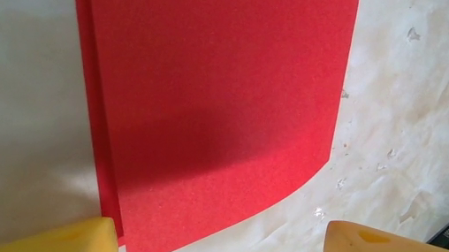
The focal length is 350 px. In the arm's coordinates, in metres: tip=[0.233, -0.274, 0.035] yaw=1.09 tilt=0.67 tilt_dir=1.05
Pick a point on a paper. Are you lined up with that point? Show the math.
Paper: at (224, 53)
Going straight down, the gripper lands at: (180, 195)
Error right in the image ~ 0.017 m
Error up in the image ~ 0.043 m
Image right, in the arm's axes = (cos(yaw), sin(yaw)) = (cos(1.09), sin(1.09)) = (0.462, 0.887)
Image up, in the arm's axes = (-sin(yaw), cos(yaw)) = (-0.887, 0.462)
Move = error right * image right + error up * image up = 0.017 * (0.462, 0.887) + 0.043 * (-0.887, 0.462) = (-0.030, 0.035) m
Goal = tip + move = (0.233, -0.274) + (-0.030, 0.035) = (0.203, -0.239) m
Length of the move = sqrt((-0.030)**2 + 0.035**2) = 0.046 m
Lined up (within 0.02 m)? 0.046 >= 0.02, so no
